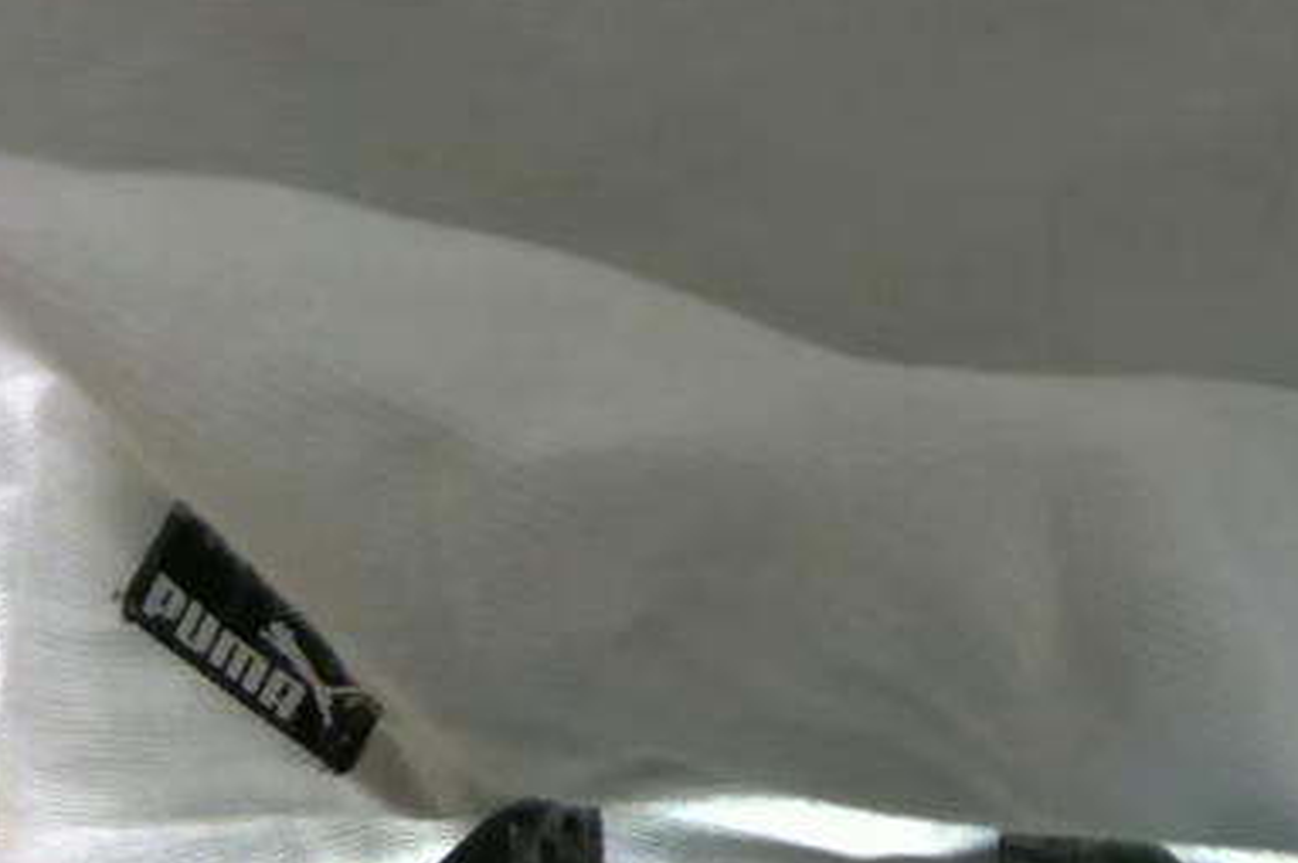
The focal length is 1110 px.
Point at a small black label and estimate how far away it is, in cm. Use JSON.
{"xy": [202, 603], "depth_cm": 9.9}
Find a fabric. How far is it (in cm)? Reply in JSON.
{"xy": [1123, 412], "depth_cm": 8.8}
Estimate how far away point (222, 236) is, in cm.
8.7
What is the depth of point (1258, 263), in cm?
8.7
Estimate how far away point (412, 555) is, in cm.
9.0
